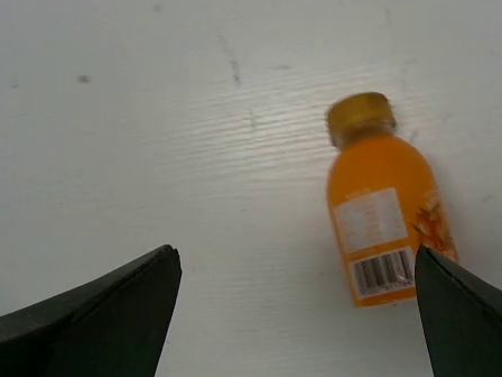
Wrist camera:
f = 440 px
the orange bottle from gripper fingertips (metres): 0.094
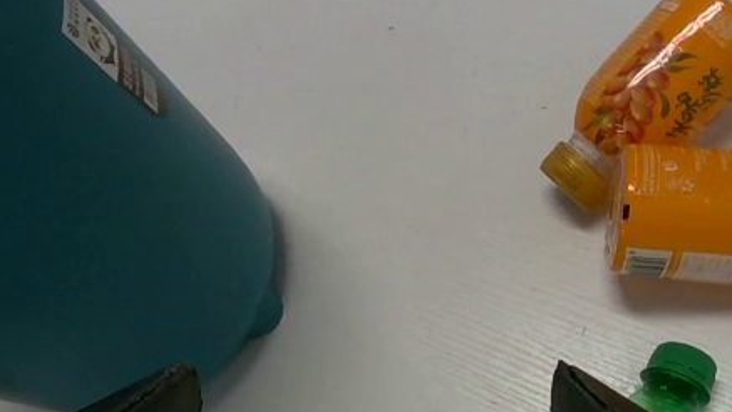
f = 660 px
the orange bottle @ column 697, row 49 from gripper fingertips (metres): 0.265
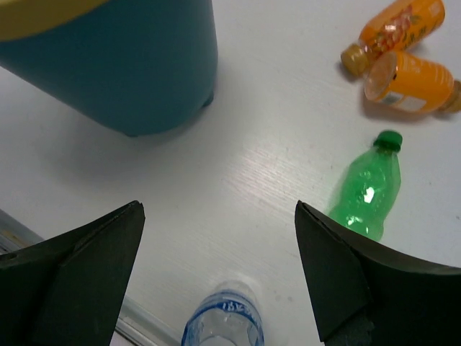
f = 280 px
the green bottle @ column 370, row 187 from gripper fingertips (metres): 0.243
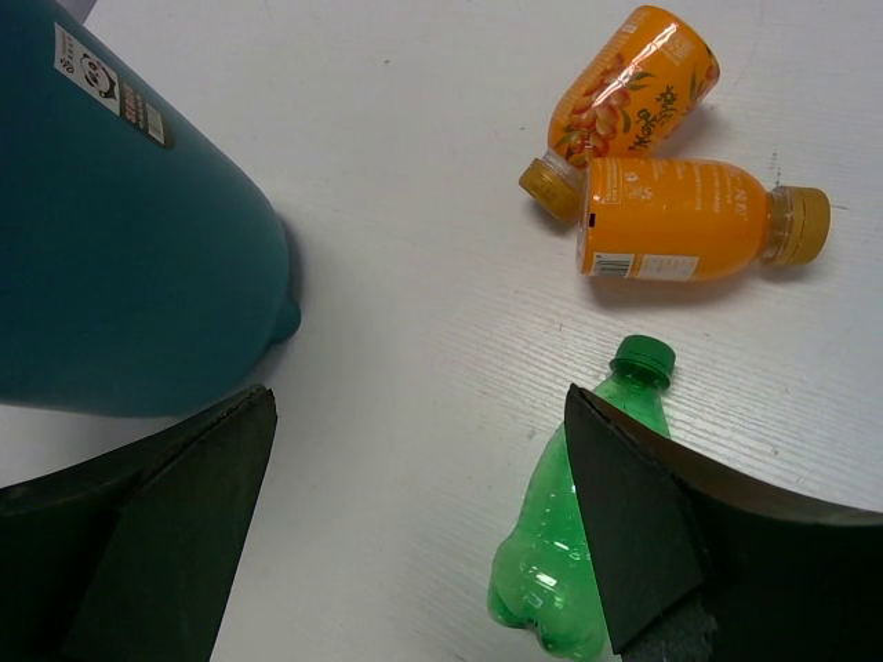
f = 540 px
the orange bottle @ column 651, row 75 from gripper fingertips (metres): 0.241
